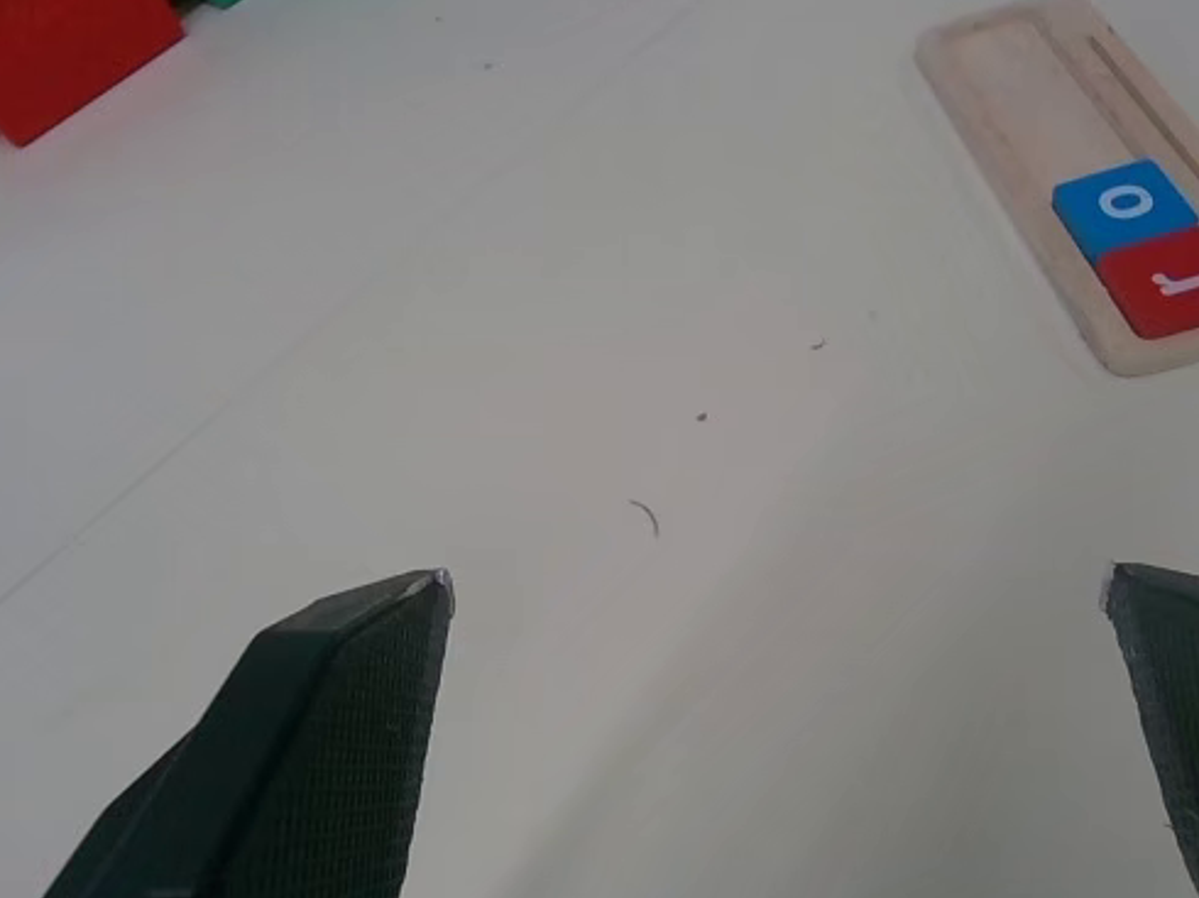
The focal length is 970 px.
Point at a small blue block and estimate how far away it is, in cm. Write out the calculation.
Pixel: (1121, 206)
Opposite edges: (1068, 227), (1176, 186)
Apparent size = sqrt((1176 - 1068)^2 + (227 - 186)^2) = 116 px
Real size: about 3.4 cm
Distance from the camera = focal length * real size / apparent size = 970 * 3.4 / 116 = 28.4 cm
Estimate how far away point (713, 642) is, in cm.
22.3
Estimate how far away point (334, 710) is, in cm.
7.2
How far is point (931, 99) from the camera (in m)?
0.317
